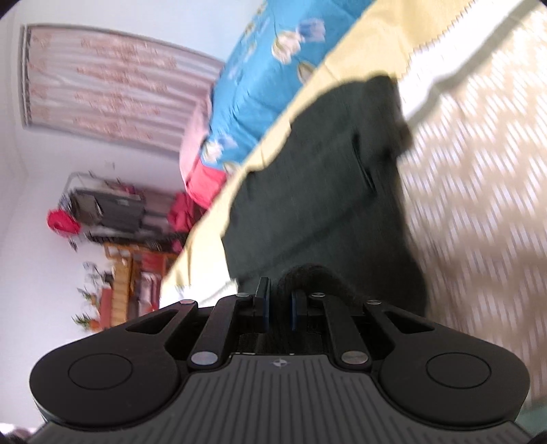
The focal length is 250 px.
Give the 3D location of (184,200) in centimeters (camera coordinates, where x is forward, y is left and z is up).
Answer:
(230.4, 91.2, 21.4)

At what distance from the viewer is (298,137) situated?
40.8 centimetres

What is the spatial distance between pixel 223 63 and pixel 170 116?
2.001 ft

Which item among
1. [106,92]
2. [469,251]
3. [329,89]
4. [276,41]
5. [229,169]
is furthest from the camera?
[106,92]

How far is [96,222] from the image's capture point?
6.290 feet

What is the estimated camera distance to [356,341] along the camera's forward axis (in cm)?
6.4

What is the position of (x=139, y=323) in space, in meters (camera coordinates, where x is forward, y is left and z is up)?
(0.070, 0.046, -0.033)

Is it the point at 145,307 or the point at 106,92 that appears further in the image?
the point at 145,307

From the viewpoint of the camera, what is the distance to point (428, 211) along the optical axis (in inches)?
8.38

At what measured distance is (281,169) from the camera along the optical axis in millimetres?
445

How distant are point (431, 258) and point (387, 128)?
140 millimetres

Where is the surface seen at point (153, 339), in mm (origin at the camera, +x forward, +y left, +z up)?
(60, 36, -33)

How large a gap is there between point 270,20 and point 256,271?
3.401ft

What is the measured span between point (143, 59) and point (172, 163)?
3.264 feet

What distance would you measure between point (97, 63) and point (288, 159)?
1717 mm

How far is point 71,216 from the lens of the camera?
168.0cm

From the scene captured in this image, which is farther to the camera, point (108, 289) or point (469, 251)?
point (108, 289)

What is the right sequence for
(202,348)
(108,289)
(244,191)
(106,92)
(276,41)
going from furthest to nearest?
(108,289) > (106,92) > (276,41) > (244,191) > (202,348)

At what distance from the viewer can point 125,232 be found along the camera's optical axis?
2086 mm

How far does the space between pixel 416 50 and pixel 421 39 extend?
0.065 feet

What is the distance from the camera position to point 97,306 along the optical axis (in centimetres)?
160.9

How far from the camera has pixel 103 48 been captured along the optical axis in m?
1.048

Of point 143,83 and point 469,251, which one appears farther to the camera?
point 143,83
